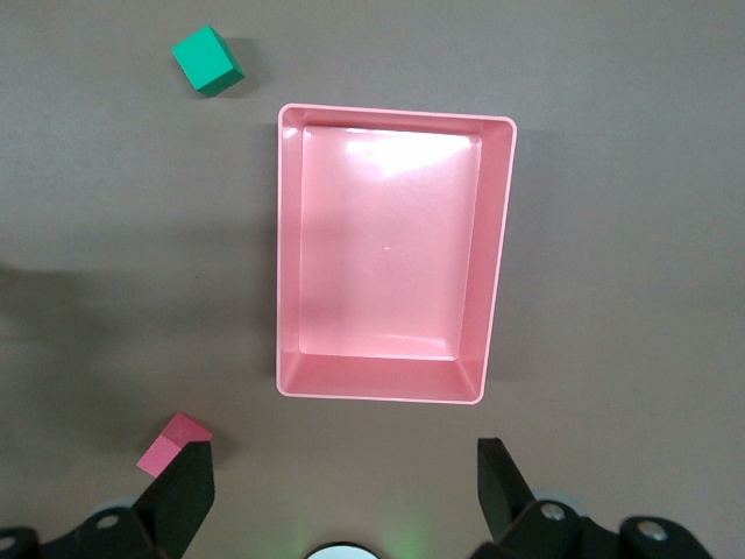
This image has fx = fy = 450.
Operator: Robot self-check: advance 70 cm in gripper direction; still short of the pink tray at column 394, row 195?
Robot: No.
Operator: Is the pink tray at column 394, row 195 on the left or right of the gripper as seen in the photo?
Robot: right
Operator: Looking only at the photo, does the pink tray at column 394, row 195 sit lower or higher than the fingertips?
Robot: Higher.
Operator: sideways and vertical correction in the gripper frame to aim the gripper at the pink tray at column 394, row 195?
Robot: Right 3.8 cm, then up 12.0 cm.
